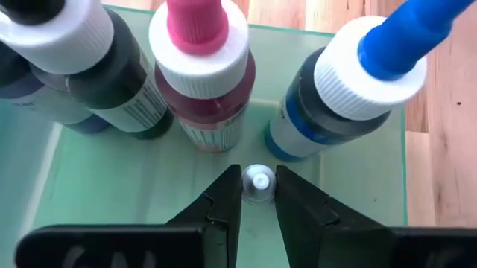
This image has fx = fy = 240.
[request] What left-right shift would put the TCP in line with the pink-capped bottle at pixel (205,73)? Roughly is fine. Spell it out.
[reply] left two centimetres
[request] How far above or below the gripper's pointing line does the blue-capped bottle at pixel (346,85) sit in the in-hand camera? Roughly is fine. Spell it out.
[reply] up five centimetres
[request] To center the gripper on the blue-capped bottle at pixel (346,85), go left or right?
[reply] right
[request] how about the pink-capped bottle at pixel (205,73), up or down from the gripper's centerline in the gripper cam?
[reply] up
